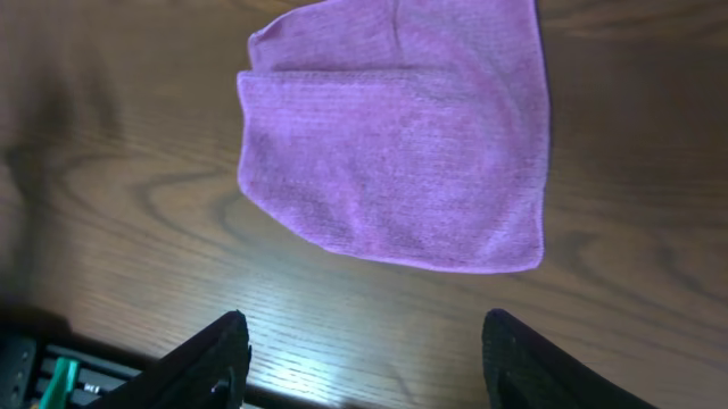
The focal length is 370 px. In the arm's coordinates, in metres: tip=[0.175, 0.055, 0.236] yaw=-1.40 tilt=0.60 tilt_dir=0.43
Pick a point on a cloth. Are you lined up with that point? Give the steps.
Cloth: pixel (393, 91)
Where the gripper would land if it went straight down: (408, 280)
Gap right in the picture ~ -0.012 m
Gap up in the picture ~ 0.177 m
Picture right, in the arm's axes = (cos(yaw), sin(yaw)) = (cos(-1.40), sin(-1.40)) = (0.170, -0.985)
Picture up, in the arm's axes = (-sin(yaw), cos(yaw)) = (0.985, 0.170)
Move = gap right * picture right + gap up * picture up = -0.012 * (0.170, -0.985) + 0.177 * (0.985, 0.170) = (0.172, 0.042) m
New position = tip + move = (0.175, 0.055) + (0.172, 0.042) = (0.347, 0.097) m
Distance to move = sqrt(0.172**2 + 0.042**2) = 0.177 m
Lined up (within 0.02 m)? 0.177 >= 0.02, so no
